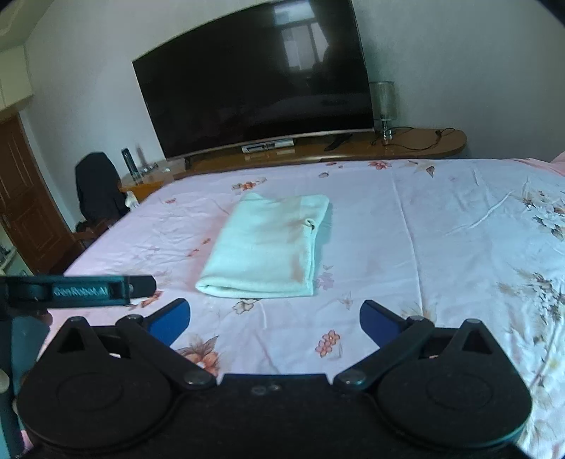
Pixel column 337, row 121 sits 43 in from the camera.
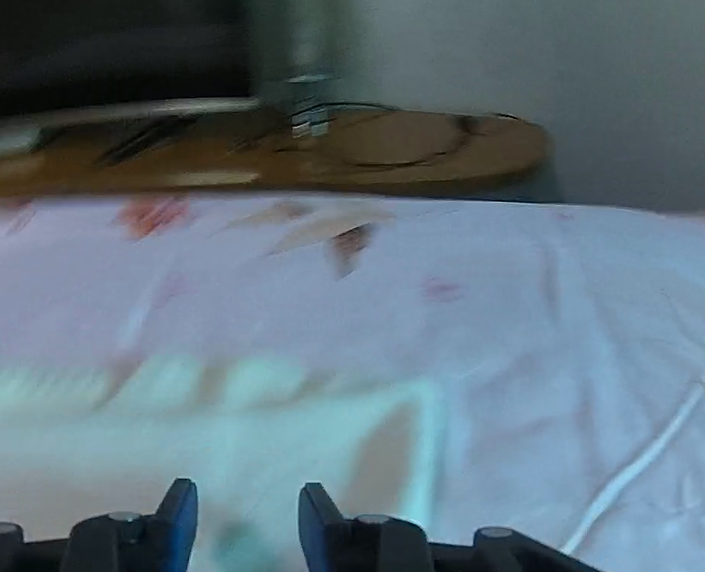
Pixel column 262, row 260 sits 14 in from the camera.
